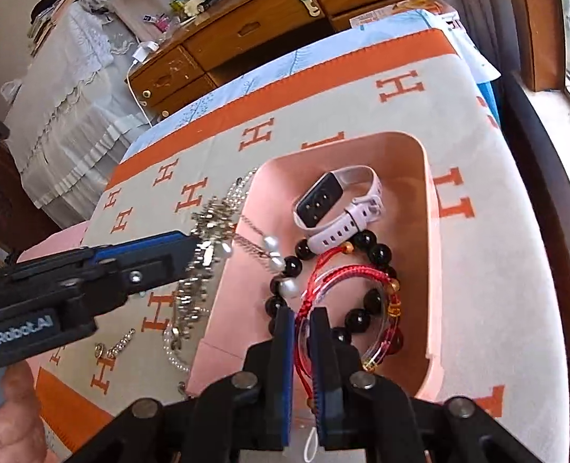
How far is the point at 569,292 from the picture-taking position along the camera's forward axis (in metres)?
0.522

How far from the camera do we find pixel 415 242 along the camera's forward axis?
0.192 m

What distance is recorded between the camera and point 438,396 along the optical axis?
139 mm

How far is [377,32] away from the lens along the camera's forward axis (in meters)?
0.381

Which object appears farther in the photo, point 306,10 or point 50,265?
point 306,10

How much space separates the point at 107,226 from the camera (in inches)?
19.39

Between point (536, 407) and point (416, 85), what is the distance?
0.288 metres

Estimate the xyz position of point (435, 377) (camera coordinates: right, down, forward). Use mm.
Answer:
(65, 64, 120)

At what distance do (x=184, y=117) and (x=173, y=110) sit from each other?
0.782 metres

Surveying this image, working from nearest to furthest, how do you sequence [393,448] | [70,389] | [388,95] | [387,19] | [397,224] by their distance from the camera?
[393,448]
[397,224]
[388,95]
[70,389]
[387,19]

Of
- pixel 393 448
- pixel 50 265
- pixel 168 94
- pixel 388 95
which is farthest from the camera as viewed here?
pixel 168 94

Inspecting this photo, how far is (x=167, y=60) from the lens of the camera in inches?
40.62

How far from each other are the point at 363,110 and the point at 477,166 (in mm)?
136

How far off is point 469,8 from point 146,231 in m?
0.995

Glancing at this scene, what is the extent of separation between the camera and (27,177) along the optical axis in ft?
5.782

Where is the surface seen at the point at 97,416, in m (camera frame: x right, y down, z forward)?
(-0.209, 0.201, 0.267)

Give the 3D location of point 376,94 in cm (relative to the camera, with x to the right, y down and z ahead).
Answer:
(9.2, -14.0, 29.8)

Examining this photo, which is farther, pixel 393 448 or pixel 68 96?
pixel 68 96

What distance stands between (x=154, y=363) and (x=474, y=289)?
0.267 metres

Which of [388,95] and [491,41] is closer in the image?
[388,95]

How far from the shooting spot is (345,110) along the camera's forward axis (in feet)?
1.014

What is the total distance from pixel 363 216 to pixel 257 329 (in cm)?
10.8

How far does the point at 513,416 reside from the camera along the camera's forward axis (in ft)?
0.360
